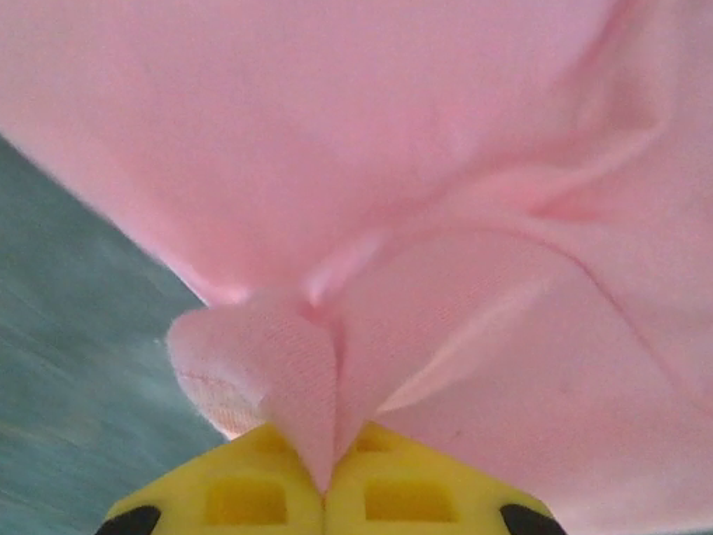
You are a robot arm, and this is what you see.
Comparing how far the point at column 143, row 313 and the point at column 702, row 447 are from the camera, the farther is the point at column 143, row 313.
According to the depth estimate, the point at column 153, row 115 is 20.4 cm from the camera.
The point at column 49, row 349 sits 22.1 cm from the camera.
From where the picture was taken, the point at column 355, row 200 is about 19.7 cm away.
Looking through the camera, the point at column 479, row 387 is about 18.6 cm away.
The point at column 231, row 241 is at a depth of 20.5 cm.
